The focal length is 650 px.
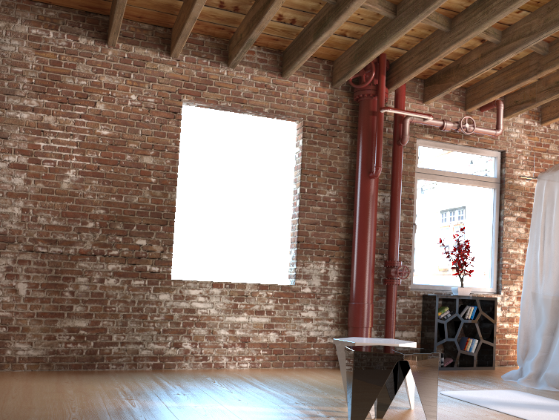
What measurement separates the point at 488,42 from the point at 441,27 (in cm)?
73

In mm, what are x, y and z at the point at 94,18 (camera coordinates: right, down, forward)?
(-1752, -1810, 6597)

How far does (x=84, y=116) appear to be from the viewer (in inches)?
255

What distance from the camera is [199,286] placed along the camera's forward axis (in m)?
6.64

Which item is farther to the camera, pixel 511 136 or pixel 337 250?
pixel 511 136

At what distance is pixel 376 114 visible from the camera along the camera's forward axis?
22.9 ft

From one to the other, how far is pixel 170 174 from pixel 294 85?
5.48ft

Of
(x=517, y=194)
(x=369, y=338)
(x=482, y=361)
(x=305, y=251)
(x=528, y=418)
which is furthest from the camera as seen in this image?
(x=517, y=194)

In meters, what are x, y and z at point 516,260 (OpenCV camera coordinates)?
(2.96, 0.63, 7.91)

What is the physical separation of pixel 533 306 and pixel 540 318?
149mm

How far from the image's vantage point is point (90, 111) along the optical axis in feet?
21.3

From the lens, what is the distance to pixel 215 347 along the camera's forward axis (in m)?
6.64

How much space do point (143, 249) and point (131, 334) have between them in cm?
82

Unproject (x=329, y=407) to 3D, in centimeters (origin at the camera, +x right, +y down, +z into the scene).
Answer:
(36, 142, 464)

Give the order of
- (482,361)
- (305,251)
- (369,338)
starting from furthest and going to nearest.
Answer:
(482,361)
(305,251)
(369,338)

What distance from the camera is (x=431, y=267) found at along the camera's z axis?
762 cm

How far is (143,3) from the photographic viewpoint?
6.31 metres

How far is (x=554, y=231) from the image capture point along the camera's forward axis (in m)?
6.12

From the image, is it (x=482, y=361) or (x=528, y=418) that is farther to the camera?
(x=482, y=361)

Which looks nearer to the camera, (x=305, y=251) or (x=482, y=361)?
(x=305, y=251)

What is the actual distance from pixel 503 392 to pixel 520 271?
274 cm

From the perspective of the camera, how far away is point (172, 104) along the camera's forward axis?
6.74 metres

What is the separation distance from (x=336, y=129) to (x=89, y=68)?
257 centimetres
